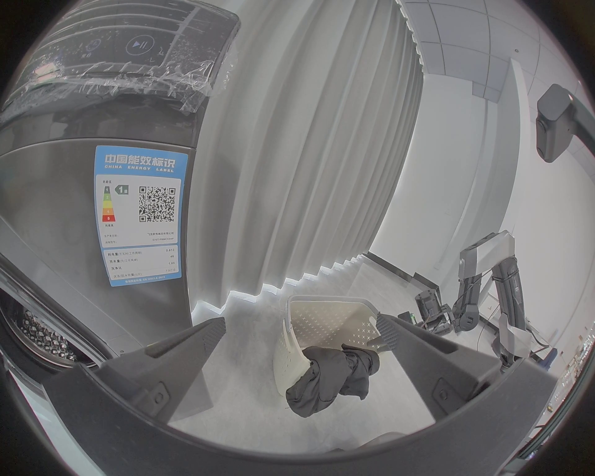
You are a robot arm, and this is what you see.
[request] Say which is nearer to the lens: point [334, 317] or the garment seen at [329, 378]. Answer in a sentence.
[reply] The garment seen at [329, 378] is in front.
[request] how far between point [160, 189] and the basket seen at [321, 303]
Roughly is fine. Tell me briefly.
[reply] Close to 23 in.
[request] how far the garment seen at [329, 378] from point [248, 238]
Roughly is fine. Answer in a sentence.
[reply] I get 26 in.
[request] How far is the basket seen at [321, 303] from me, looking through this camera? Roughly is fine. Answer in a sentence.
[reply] The basket seen at [321, 303] sits about 23 in away.
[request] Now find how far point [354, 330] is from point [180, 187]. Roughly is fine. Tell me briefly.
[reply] ~31 in
